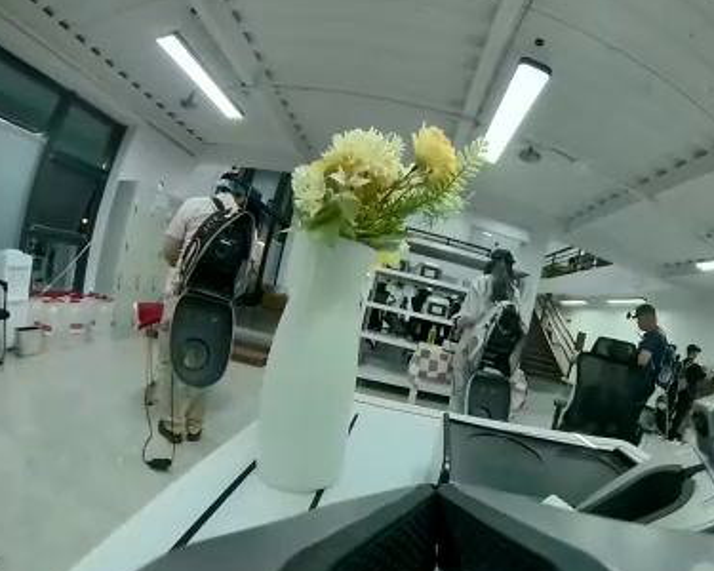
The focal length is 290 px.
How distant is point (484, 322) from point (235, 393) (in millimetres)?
2194

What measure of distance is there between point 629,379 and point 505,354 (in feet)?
3.288

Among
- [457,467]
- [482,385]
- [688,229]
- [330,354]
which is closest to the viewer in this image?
[457,467]

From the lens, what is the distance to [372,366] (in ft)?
12.640

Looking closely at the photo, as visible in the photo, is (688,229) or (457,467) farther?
(688,229)

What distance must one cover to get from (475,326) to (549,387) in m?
2.917

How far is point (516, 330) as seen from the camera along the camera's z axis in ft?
5.113

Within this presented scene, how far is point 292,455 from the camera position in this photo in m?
0.239

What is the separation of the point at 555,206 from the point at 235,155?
463.5 cm

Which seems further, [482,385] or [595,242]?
[595,242]

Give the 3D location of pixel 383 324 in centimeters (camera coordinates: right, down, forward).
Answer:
(34.9, 52.2, 388.1)

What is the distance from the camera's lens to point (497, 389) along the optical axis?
152.2 cm

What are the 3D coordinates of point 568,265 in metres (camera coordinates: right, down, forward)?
(3.364, -0.481, 3.897)

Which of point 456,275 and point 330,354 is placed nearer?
point 330,354

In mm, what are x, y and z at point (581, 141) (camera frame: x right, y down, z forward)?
(1910, -1450, 2058)

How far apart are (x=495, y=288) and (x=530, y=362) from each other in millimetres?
2834

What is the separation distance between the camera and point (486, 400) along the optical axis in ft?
4.913

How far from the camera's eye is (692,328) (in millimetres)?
2652

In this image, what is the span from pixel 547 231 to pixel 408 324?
2404 mm

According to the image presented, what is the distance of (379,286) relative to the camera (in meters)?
3.991

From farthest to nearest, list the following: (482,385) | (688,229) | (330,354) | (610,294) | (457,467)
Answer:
1. (610,294)
2. (688,229)
3. (482,385)
4. (330,354)
5. (457,467)

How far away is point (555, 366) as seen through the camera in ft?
11.328

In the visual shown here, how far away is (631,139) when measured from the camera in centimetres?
169.3
